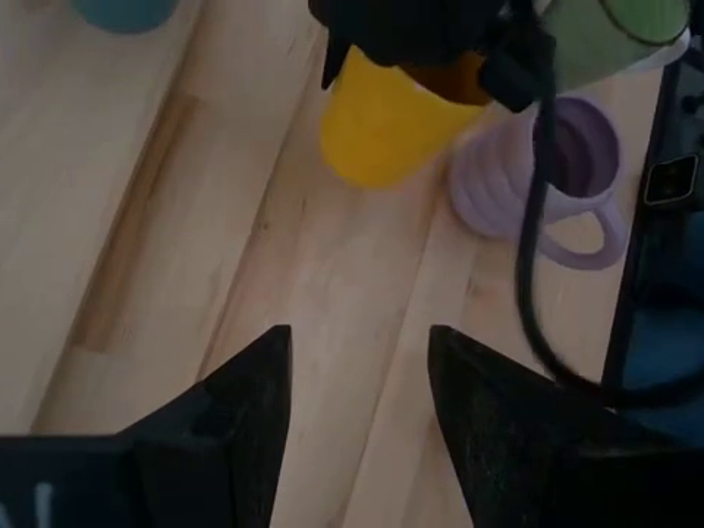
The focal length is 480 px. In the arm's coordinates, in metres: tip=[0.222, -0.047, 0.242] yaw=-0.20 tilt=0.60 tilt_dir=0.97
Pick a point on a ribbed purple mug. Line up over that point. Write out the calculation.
Ribbed purple mug: at (492, 163)
Spot straight below the gripper: (252, 359)
Offset right in the image ≈ 0.156 m
Offset up in the image ≈ 0.136 m
Image right, in the arm's axes = (cos(yaw), sin(yaw)) = (cos(-0.20), sin(-0.20)) = (0.980, -0.199)
Image up, in the arm's axes = (-sin(yaw), cos(yaw)) = (0.199, 0.980)
Move = offset right × image right + offset up × image up = 0.156 × (0.980, -0.199) + 0.136 × (0.199, 0.980) = (0.180, 0.102) m
Target = tip + move = (0.222, -0.047) + (0.180, 0.102) = (0.402, 0.055) m
Length of the move = √(0.180² + 0.102²) = 0.207 m
Already lined up (within 0.02 m)? 0.207 ≥ 0.02, so no
